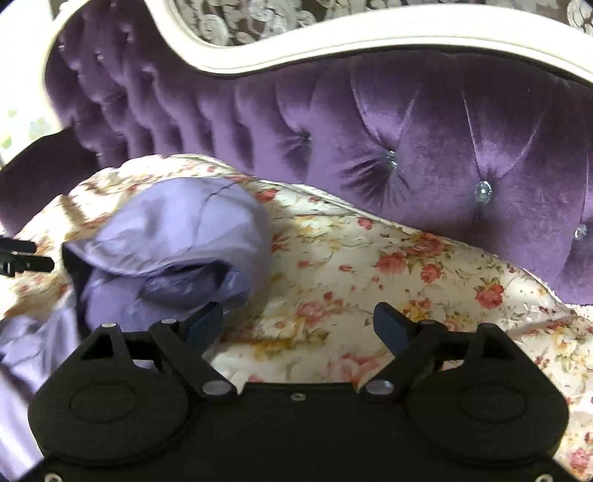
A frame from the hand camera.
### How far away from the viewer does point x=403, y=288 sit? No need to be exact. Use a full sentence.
Looking through the camera, point x=403, y=288 is about 19 centimeters away.

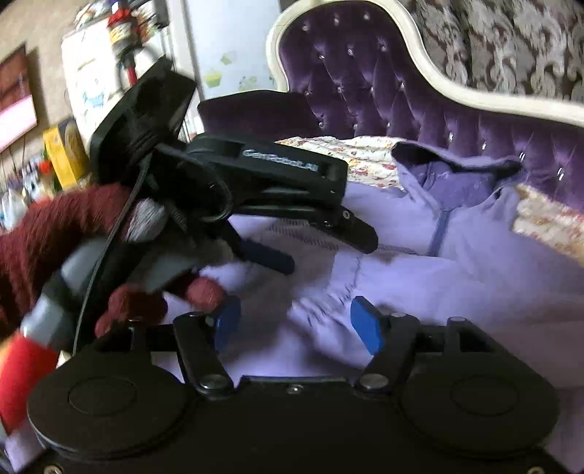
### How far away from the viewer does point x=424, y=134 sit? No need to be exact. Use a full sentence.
Looking through the camera, point x=424, y=134 is about 59 centimeters away.

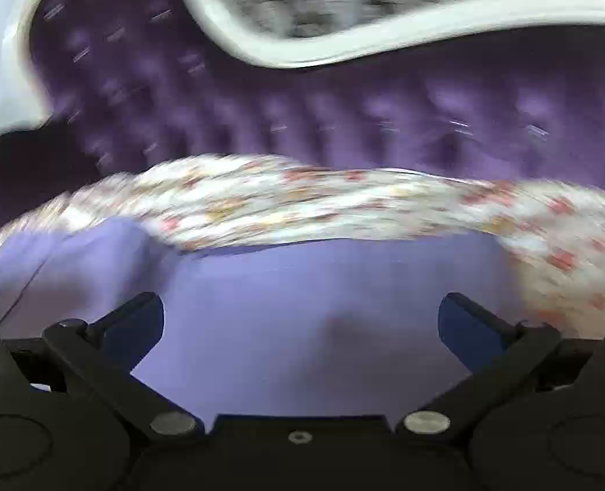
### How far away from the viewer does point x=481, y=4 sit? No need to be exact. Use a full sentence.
Looking through the camera, point x=481, y=4 is about 38 centimeters away.

